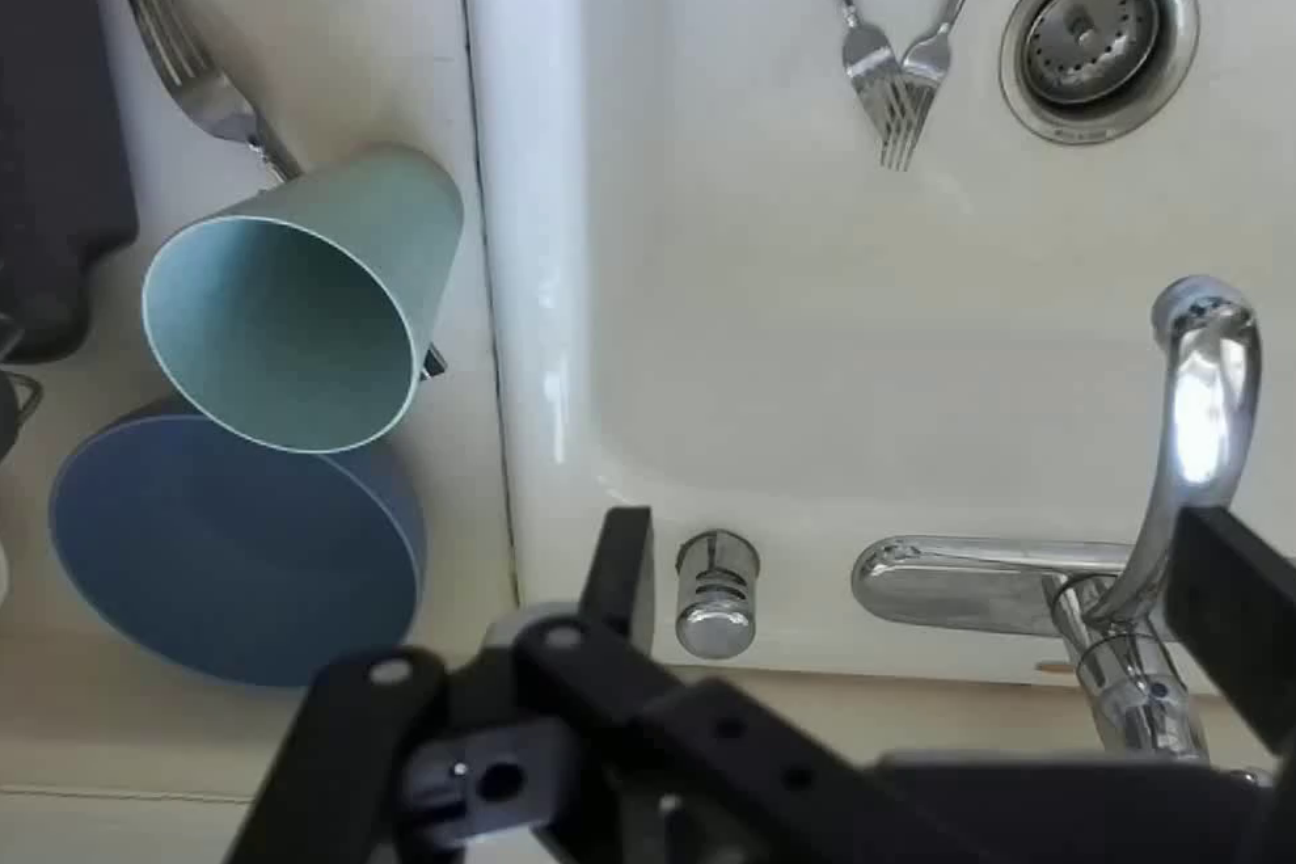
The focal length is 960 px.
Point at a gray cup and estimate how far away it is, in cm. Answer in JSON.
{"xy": [292, 287], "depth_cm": 38.5}
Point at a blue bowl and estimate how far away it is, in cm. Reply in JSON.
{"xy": [240, 546], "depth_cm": 50.0}
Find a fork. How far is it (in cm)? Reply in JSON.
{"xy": [928, 54], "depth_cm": 55.9}
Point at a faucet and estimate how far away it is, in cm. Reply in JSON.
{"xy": [1068, 589], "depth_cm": 50.9}
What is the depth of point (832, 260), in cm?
62.4
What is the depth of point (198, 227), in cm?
29.7
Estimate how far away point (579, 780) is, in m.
0.116
